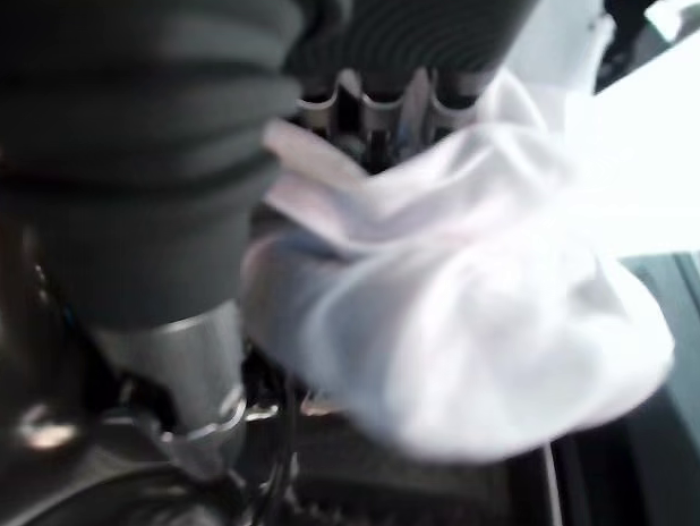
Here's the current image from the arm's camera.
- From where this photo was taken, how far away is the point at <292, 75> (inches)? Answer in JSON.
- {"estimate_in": 2.6}
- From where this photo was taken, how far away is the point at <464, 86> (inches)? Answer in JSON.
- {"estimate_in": 4.0}
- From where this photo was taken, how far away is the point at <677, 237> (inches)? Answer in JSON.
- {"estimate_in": 7.7}
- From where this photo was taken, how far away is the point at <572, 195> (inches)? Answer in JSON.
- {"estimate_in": 4.4}
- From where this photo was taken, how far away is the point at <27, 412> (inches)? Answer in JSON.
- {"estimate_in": 5.2}
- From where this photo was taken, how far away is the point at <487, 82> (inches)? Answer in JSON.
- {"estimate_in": 3.9}
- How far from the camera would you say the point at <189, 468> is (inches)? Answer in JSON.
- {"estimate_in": 3.5}
